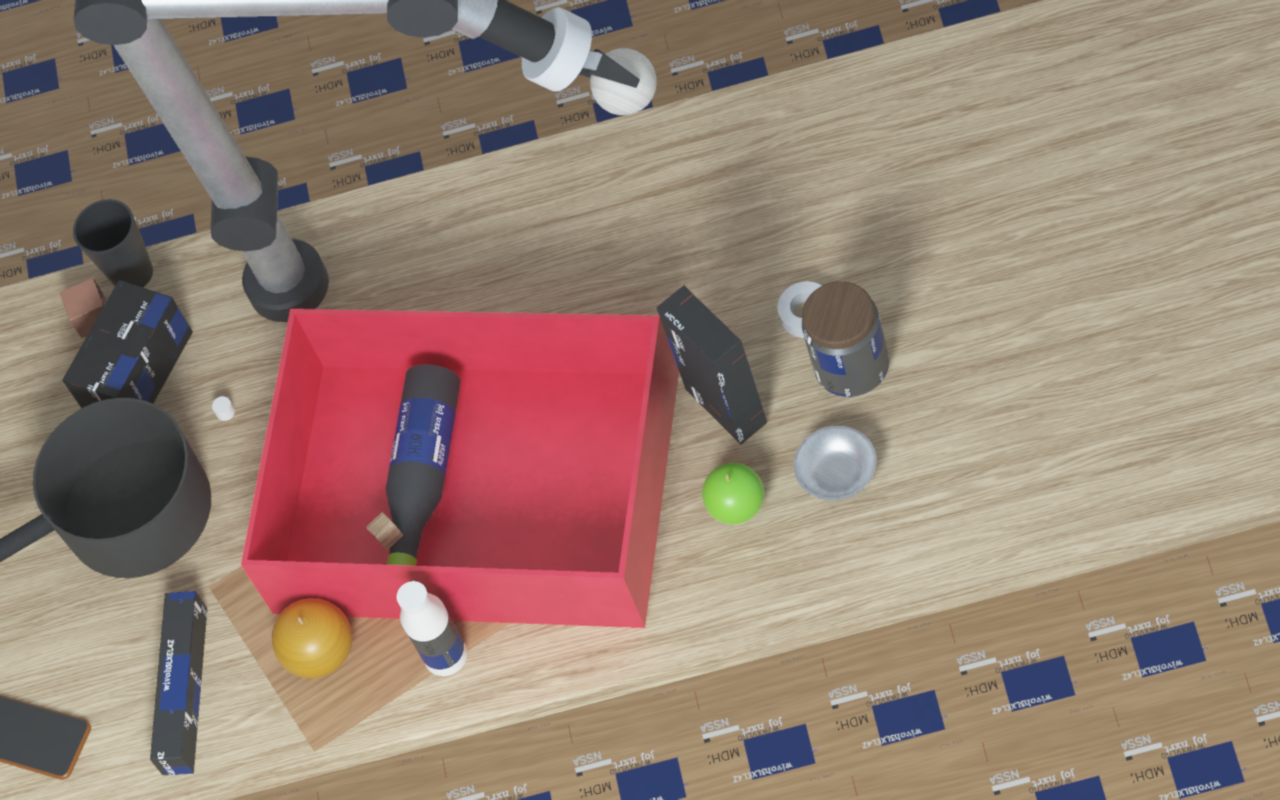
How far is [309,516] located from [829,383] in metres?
0.570

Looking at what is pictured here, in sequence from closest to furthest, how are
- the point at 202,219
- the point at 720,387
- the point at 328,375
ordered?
1. the point at 720,387
2. the point at 328,375
3. the point at 202,219

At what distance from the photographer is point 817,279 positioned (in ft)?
12.001

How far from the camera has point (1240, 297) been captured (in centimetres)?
355.4

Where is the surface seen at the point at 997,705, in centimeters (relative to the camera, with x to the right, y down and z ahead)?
(45.3, 38.7, 432.9)

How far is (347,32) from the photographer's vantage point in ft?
16.476

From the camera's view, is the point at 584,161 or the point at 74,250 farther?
the point at 74,250

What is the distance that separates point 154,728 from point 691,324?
0.688 metres

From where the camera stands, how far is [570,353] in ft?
11.867

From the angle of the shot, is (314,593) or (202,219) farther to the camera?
(202,219)

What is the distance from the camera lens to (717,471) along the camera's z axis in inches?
138.08

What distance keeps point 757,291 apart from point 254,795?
1195mm

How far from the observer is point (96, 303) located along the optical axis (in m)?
3.763

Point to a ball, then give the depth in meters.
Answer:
[622,93], 3.406 meters

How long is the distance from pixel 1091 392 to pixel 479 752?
1.214 m

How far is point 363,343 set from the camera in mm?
3655

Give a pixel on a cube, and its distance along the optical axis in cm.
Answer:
(83, 305), 376.5 cm

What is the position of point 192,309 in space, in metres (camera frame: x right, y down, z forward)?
(-0.496, -0.100, 3.786)

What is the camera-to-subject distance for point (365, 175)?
4895 mm
